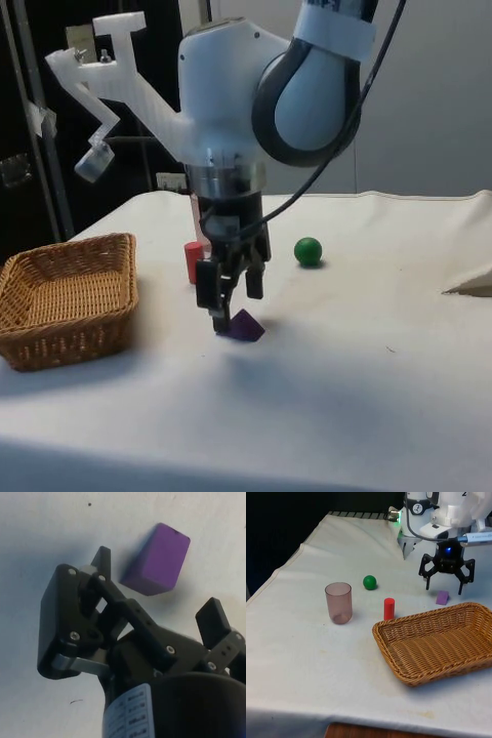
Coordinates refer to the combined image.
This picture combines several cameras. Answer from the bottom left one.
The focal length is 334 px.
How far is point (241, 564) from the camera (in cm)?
26.6
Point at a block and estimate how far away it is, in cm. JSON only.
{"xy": [157, 558], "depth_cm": 23.8}
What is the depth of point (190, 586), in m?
0.279
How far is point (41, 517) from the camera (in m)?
0.238
